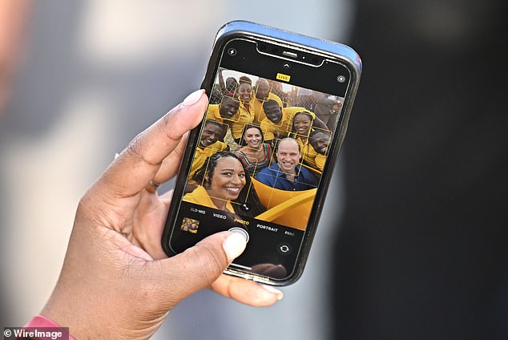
Q1. Edge to edge, how wide is the smartphone, in inches?
A1. 3.3in

Q2. How long is the smartphone at its longest point, in inches?
A2. 5.7in

